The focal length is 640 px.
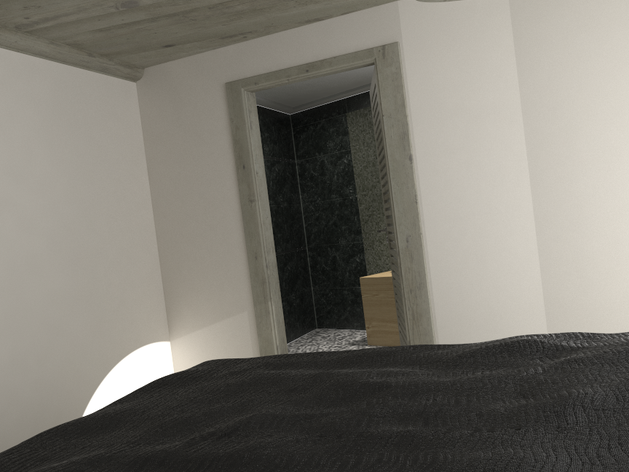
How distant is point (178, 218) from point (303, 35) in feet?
6.01

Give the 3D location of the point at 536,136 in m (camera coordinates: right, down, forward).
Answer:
(1.44, -0.65, 3.96)

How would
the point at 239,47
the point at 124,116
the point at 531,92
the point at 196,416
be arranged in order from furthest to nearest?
the point at 124,116, the point at 239,47, the point at 531,92, the point at 196,416

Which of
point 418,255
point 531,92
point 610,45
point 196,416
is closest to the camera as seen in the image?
point 196,416

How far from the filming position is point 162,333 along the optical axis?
5558 mm

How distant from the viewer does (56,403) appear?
4495 millimetres

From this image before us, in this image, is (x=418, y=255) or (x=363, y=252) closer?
(x=418, y=255)

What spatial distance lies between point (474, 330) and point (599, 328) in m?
0.82

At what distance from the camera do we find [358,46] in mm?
4461

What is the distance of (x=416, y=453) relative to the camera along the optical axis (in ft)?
4.85

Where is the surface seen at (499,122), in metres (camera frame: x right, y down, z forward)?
(1.21, -0.75, 4.06)

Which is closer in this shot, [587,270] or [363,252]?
[587,270]

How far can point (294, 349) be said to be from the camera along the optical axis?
7.23m

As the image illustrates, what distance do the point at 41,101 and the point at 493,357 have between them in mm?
3707

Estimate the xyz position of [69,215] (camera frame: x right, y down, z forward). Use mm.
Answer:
(-1673, -141, 4775)

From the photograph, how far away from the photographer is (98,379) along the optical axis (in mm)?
4856

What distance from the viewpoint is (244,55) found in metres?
4.99

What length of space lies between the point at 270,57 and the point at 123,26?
39.6 inches

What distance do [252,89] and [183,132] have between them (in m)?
0.75

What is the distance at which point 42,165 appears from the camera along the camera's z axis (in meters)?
4.61

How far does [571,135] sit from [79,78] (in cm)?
356

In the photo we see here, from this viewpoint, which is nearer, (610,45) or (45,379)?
(610,45)

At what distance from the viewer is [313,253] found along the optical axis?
833cm
